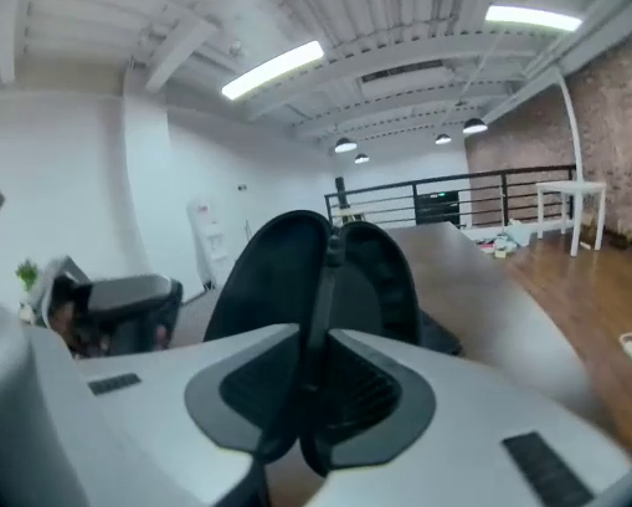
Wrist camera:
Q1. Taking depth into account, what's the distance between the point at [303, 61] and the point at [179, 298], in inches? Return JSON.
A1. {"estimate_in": 88.2}

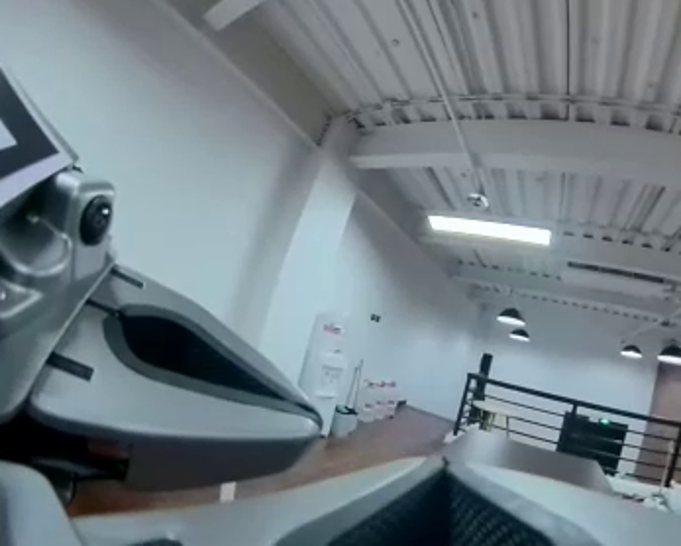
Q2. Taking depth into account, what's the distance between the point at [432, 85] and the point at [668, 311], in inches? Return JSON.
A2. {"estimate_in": 199.8}

